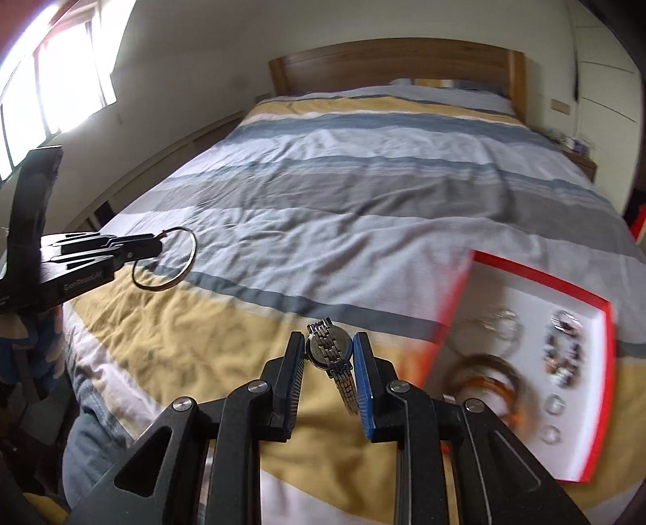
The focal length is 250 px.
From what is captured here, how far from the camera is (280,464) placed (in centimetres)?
16.7

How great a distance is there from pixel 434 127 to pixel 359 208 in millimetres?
632

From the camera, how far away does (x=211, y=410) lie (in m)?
0.066

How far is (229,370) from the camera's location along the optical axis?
0.781 ft

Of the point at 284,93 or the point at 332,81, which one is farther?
the point at 284,93

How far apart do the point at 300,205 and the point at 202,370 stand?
0.324 meters

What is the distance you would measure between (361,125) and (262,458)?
3.297ft

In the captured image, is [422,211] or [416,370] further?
[422,211]

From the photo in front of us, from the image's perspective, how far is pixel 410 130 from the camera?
2.328 ft

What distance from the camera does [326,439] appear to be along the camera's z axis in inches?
6.98

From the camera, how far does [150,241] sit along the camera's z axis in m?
0.179

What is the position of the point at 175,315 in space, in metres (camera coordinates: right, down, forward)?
(-0.215, 0.056, 0.298)

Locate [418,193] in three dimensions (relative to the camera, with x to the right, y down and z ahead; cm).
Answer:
(15.6, -14.2, 39.9)

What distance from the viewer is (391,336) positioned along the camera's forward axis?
0.773 feet

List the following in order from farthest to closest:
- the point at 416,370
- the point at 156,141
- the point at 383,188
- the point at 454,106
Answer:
the point at 156,141, the point at 454,106, the point at 383,188, the point at 416,370

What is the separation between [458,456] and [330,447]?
15.8 centimetres

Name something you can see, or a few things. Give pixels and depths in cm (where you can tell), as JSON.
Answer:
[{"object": "bangle", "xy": [191, 259]}, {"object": "silver wristwatch", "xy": [329, 351], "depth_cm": 11.2}, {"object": "red-rimmed jewelry tray", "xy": [456, 299]}, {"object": "bright window", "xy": [61, 81]}]

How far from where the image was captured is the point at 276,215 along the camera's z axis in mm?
434
